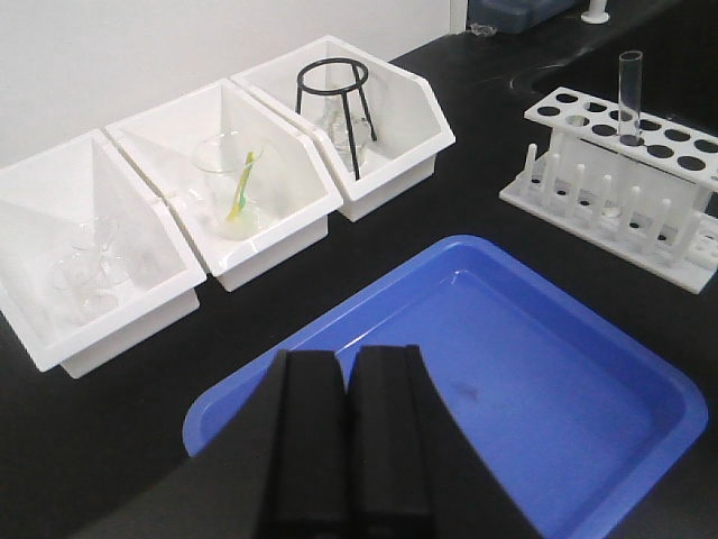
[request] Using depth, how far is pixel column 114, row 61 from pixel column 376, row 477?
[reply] 26.7 inches.
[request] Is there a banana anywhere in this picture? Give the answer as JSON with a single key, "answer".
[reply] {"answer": "no"}
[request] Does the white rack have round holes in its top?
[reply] Yes, rows of them.
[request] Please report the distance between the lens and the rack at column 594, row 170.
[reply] 22.2 inches.
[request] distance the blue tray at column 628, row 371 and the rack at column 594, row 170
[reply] 8.4 inches.
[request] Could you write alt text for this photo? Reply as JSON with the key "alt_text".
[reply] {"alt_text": "A gripper over a blue tray on a black surface, with white bins of clear glassware and a white rack nearby"}
